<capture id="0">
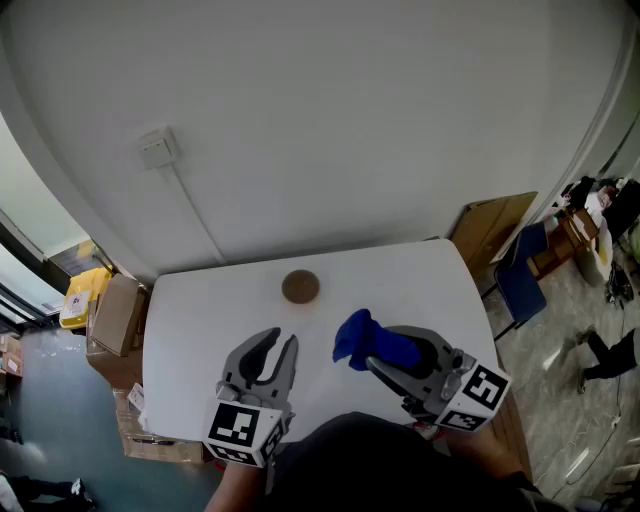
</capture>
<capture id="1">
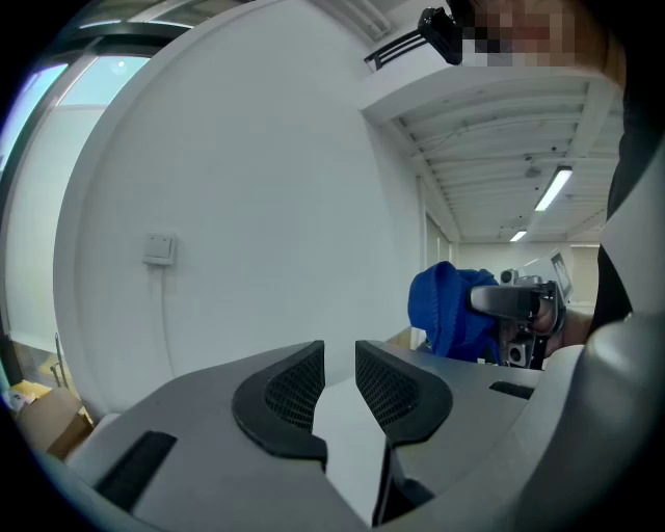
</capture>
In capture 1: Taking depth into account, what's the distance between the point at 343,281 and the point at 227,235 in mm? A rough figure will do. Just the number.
530
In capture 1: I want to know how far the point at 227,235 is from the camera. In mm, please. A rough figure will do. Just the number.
421
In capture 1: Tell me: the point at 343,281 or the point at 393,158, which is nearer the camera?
point at 343,281
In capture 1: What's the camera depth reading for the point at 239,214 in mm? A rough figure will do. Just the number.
443
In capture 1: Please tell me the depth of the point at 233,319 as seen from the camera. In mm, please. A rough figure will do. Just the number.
430
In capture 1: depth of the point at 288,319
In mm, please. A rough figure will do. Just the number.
560
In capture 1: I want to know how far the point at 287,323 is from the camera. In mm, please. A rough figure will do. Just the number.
557
